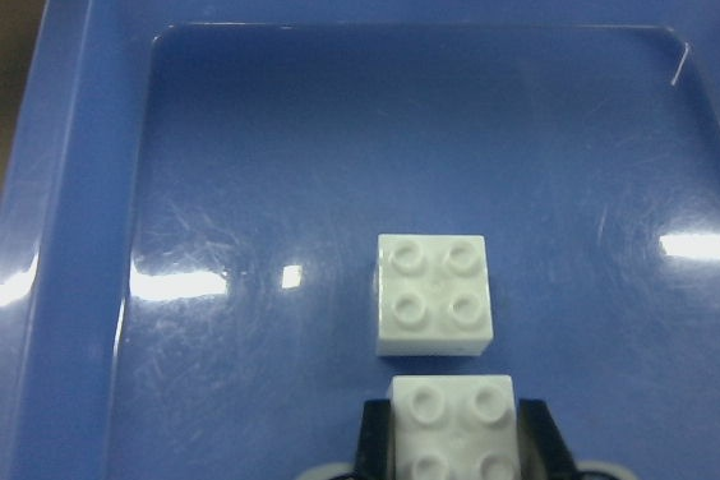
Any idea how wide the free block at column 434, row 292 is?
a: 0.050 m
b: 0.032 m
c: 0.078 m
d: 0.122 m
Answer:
b: 0.032 m
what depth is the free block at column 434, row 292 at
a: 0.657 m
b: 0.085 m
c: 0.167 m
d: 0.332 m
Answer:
c: 0.167 m
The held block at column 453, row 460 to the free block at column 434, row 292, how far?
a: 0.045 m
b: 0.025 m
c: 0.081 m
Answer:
a: 0.045 m
